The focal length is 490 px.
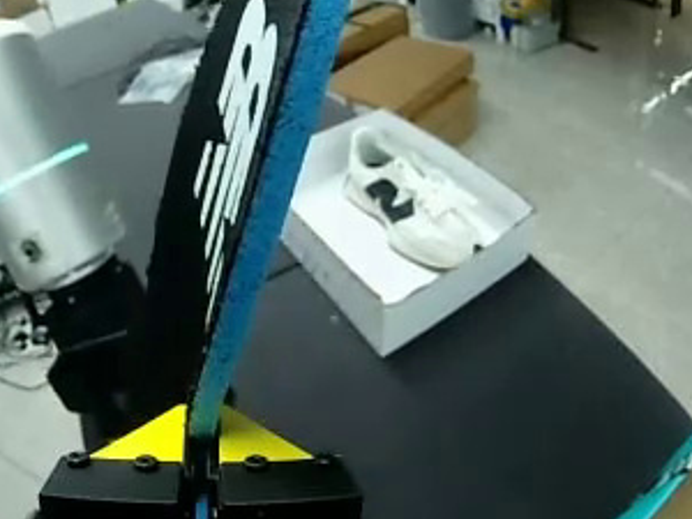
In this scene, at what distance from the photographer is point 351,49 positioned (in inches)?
98.03

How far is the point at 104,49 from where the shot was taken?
1694mm

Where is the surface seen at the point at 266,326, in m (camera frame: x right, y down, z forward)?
(-0.111, 0.094, 0.681)

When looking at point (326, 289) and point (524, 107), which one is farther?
point (524, 107)

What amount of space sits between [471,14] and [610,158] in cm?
175.0

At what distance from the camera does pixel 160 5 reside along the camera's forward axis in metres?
2.104

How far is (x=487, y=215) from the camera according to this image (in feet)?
2.404

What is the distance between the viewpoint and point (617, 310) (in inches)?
63.60

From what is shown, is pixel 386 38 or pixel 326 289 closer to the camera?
pixel 326 289

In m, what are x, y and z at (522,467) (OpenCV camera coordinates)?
(0.222, 0.238, 0.515)

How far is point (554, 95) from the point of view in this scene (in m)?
2.690

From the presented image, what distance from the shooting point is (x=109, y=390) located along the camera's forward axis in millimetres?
309

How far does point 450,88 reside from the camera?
2157mm

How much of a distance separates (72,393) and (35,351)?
1609mm

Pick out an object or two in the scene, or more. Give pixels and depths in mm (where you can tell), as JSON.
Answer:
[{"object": "white box", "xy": [420, 211], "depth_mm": 730}, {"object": "insole", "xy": [247, 153]}]

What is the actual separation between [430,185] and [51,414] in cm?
143.3

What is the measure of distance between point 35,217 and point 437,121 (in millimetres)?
2039
